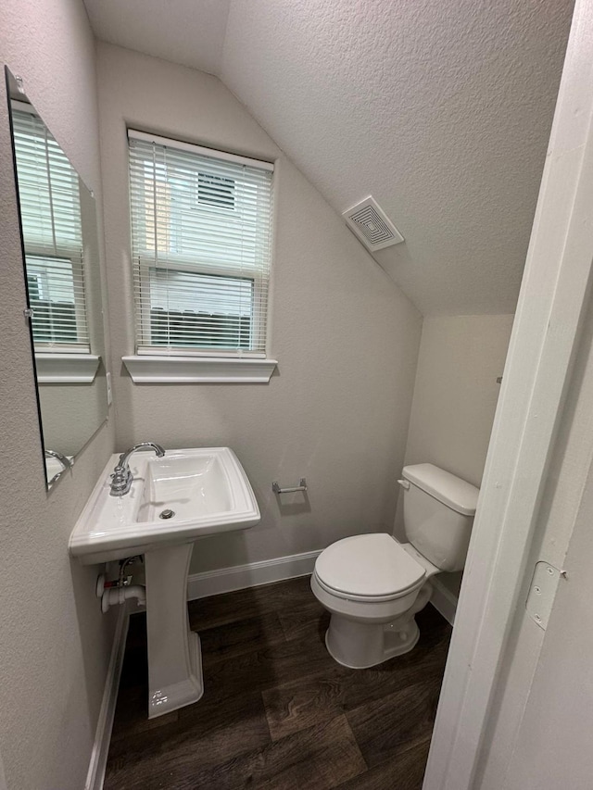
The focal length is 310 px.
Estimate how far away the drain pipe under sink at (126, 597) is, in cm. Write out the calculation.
Endpoints: (101, 601), (145, 594)
Actual span ≈ 15.6 cm
Span in pixels = sqrt((145 - 101)^2 + (601 - 594)^2) = 45 px
Distance from the camera = focal length * actual span / span in pixels = 310 * 15.6 / 45 = 107.5 cm
